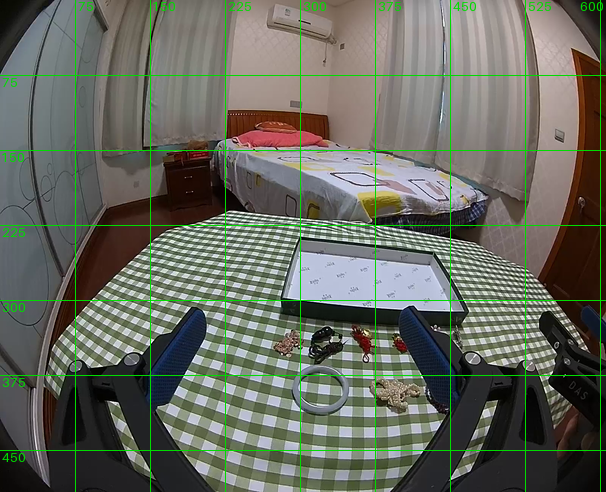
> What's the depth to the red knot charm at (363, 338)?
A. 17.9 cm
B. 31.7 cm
B.
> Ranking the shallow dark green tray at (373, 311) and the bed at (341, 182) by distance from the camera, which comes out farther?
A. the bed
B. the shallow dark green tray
A.
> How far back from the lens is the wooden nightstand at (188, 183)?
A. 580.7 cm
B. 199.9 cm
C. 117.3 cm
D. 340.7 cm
B.
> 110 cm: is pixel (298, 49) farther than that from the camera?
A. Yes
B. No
A.
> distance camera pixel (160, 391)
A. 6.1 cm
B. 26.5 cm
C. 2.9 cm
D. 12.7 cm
A.
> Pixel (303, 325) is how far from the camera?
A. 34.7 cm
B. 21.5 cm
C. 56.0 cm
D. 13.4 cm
A.
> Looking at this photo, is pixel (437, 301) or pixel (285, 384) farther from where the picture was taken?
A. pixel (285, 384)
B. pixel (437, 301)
B.
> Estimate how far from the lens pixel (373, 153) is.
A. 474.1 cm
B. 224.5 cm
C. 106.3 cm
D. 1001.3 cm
B.
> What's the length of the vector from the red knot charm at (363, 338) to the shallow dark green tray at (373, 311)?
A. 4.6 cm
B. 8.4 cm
A.
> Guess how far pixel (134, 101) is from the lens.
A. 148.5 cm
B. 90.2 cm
A.
